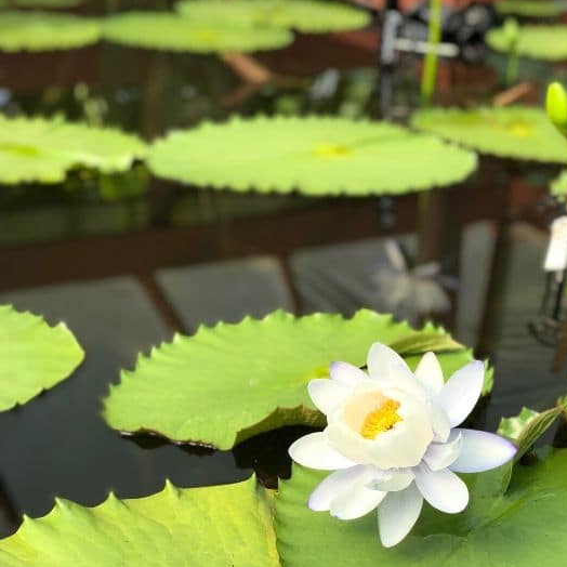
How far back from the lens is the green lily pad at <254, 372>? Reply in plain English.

109.6 centimetres or so.

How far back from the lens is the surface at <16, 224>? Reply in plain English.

150.1 centimetres or so.

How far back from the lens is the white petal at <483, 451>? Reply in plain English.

85.6 centimetres or so.

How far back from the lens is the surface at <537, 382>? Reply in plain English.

118.6 centimetres or so.

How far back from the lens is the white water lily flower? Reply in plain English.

81.3 centimetres or so.

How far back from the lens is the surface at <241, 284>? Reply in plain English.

137.2 centimetres or so.

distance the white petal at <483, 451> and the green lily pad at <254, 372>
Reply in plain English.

The distance is about 29.9 centimetres.

